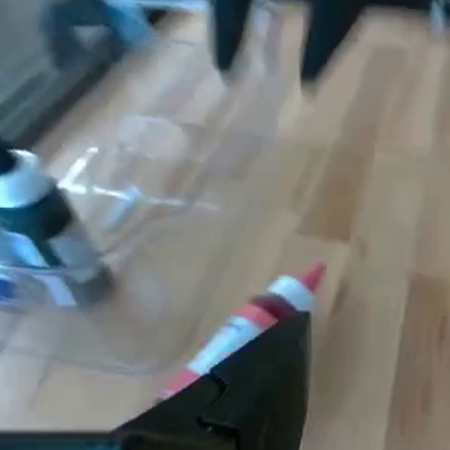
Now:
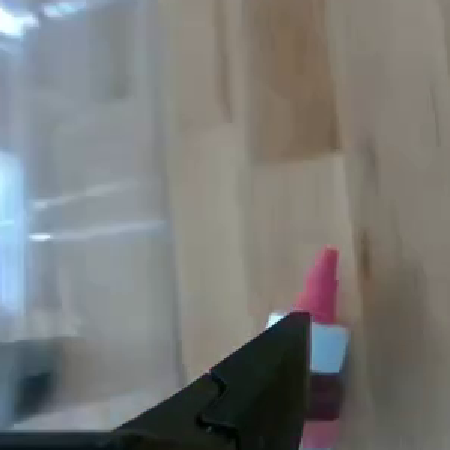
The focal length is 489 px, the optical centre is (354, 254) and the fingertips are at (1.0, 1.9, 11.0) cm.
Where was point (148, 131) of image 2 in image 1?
[243, 197]
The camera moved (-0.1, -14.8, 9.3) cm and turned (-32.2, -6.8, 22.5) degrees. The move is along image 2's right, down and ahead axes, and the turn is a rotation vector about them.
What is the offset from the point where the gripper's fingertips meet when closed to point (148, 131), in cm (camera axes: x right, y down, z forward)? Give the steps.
In image 1: (243, 197)
Lens distortion: small
Without the rotation = (243, 197) rotated by (32.2, 6.8, -22.5) degrees = (206, -72)
Shift in y = -72 - 131 = -203 px
Pixels from centre = -72 - 254 = -326 px
Depth = (focal length · move down - pixels from centre · move ahead) / shift = (489 · (-14.8) - (-326) · 9.3) / (-203) = (-7237.2 - (-3031.8)) / (-203) = -4205.4 / (-203) = 20.7 cm
Right of the camera = (x - centre x) · depth / focal length = (148 - 354) · 20.7 / 489 = -8.7 cm
Down from the camera = (y - centre y) · depth / focal length = (131 - 254) · 20.7 / 489 = -5.2 cm
From the fingertips = (right, down, depth) - fingertips = (-8.7, -5.2, 20.7) - (1.0, 1.9, 11.0) = (-9.7, -7.1, 9.7) cm
Between the fingers? no
